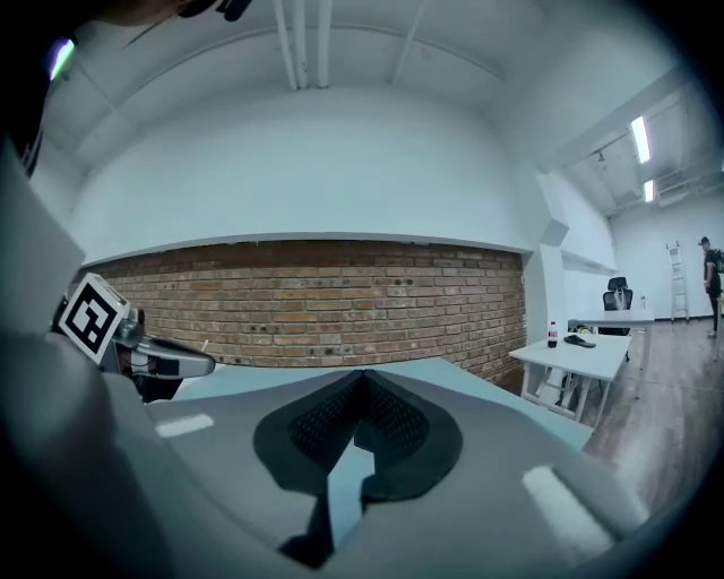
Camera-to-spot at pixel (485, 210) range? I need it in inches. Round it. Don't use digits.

Thirty-five inches

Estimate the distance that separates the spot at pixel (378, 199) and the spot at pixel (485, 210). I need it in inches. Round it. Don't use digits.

Twenty-eight inches

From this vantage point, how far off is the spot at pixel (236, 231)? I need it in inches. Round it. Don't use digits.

Twenty-seven inches

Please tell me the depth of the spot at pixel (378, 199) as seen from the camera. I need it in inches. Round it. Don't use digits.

Thirty-one inches

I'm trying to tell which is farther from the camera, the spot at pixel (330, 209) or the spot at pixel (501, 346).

The spot at pixel (501, 346)

